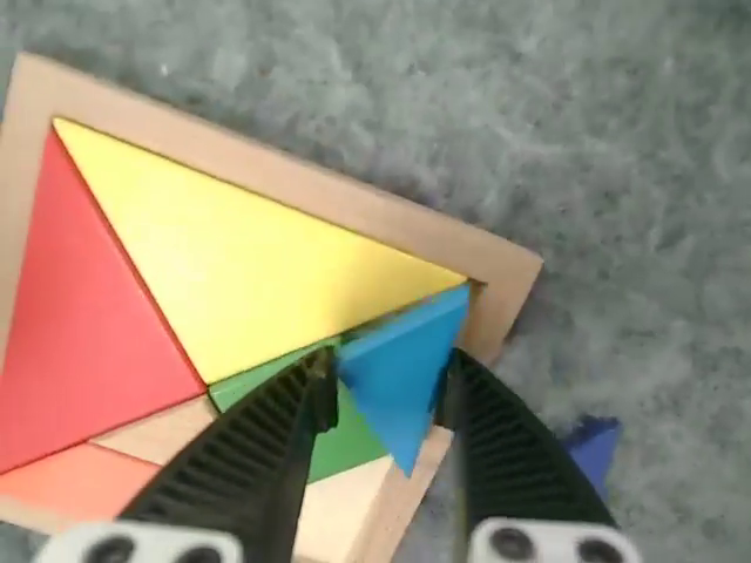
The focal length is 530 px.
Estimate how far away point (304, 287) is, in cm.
12.2
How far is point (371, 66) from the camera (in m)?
0.119
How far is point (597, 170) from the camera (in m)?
0.124
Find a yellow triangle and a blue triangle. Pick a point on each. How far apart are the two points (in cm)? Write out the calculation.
Yellow triangle: pixel (247, 270), depth ≈ 12.1 cm
Blue triangle: pixel (405, 358), depth ≈ 11.8 cm
Offset across the image ≈ 4.1 cm
Depth offset = 12.1 - 11.8 = 0.3 cm
Total distance = √(offset across the image² + depth offset²) = √(4.1² + 0.3²) = 4.1 cm
